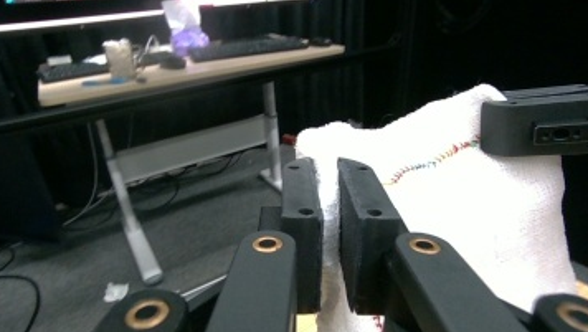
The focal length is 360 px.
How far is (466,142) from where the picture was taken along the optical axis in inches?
6.38

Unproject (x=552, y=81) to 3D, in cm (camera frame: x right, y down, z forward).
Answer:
(76.4, -24.9, 106.4)

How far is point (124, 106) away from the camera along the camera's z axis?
881 millimetres

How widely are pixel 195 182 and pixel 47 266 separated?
2.579ft

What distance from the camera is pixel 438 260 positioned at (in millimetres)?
66

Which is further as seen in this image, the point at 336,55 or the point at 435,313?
the point at 336,55

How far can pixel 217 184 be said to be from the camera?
6.410 ft

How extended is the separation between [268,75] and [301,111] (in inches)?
50.30

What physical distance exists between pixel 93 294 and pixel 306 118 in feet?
5.256

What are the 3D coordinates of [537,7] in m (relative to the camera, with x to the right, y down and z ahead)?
(0.708, -0.461, 1.047)

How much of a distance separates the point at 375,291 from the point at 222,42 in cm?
159.0

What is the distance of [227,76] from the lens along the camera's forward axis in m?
1.059

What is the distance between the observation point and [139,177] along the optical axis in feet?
5.071

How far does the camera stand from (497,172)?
0.153 m

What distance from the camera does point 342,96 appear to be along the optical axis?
8.310ft

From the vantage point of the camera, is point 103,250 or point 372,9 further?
point 103,250

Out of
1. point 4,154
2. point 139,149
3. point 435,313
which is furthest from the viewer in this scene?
point 139,149

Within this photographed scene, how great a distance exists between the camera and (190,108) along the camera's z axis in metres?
1.862

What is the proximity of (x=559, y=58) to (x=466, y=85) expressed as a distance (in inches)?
11.71

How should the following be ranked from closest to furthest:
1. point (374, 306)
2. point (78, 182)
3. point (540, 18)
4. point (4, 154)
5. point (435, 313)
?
point (435, 313) → point (374, 306) → point (540, 18) → point (4, 154) → point (78, 182)

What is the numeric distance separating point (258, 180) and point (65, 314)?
1.055 meters

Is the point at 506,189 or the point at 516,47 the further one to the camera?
the point at 516,47

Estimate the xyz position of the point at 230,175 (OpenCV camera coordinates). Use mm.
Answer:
(-362, 57, 2035)
